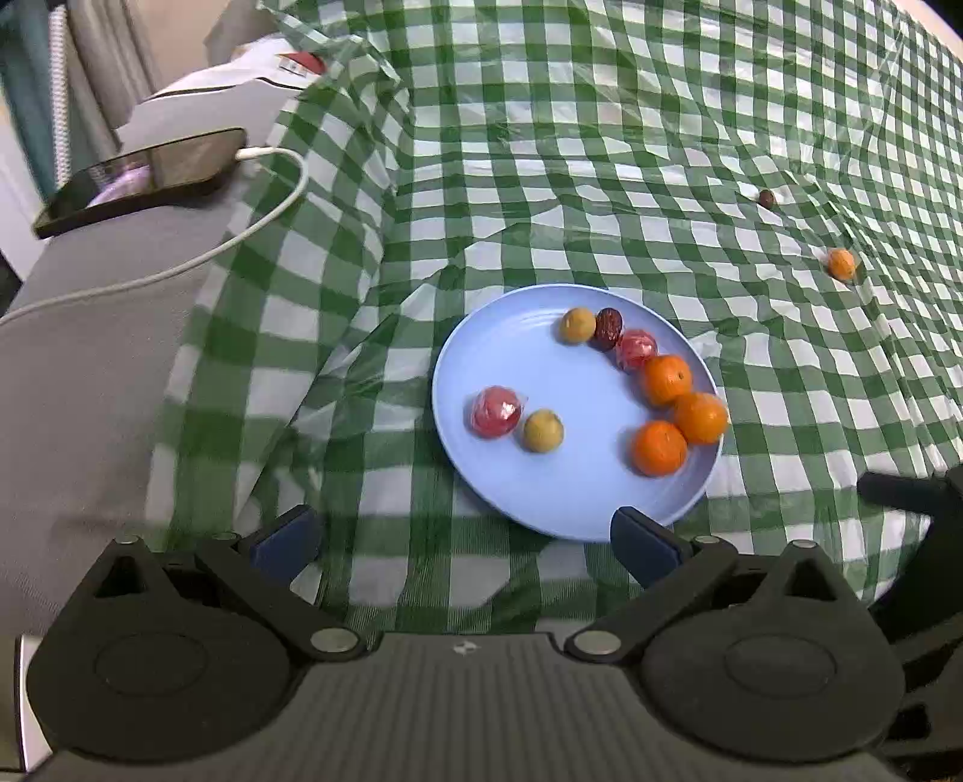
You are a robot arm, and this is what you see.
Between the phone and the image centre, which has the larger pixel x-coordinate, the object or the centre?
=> the centre
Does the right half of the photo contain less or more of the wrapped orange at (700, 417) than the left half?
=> more
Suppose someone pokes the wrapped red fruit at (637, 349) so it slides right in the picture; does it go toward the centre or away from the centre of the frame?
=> away from the centre
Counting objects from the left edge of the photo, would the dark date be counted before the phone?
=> no
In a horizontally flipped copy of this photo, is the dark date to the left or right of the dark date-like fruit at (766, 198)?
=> right
